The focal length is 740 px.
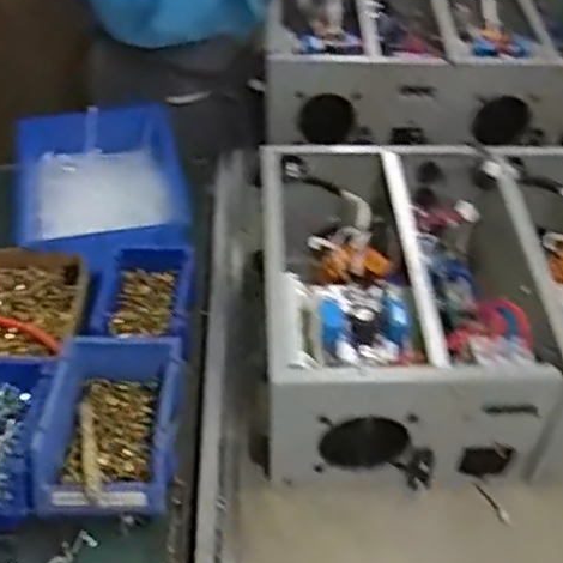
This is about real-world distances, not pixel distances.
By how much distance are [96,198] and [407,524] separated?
635mm

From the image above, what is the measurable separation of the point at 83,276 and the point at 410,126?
1.817ft

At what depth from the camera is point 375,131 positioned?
113.2 centimetres

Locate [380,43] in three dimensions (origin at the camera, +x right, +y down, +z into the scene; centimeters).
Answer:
(14.9, -35.8, 111.4)

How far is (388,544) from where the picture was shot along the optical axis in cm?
70.2

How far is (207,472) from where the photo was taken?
0.78 m

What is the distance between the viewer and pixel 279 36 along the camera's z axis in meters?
1.13

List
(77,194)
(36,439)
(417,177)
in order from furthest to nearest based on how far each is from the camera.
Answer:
(77,194), (417,177), (36,439)

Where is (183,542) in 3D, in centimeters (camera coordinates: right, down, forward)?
(-9.7, 25.8, 72.7)

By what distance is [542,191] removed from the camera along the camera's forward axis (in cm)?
93.5

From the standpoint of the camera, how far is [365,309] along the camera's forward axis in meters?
0.74

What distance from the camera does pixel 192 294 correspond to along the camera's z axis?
0.86 meters

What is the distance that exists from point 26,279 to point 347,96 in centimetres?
51.5

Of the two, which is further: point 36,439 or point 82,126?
point 82,126

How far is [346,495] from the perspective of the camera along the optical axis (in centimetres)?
74.3

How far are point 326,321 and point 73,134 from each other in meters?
0.55

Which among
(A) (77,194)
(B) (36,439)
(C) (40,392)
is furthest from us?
(A) (77,194)

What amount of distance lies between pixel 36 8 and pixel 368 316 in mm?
1337

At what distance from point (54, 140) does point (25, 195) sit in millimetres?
100

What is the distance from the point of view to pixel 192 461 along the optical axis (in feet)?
2.60

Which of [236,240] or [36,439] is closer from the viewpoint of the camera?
[36,439]

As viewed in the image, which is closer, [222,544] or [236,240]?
[222,544]

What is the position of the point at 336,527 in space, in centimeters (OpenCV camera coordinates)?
(5.3, 24.1, 71.5)
